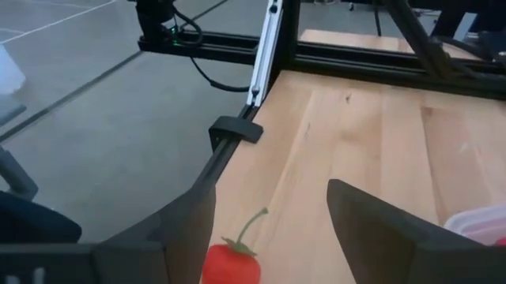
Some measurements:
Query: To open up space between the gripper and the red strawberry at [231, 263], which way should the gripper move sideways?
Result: right
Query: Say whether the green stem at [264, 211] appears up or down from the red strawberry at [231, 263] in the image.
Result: up
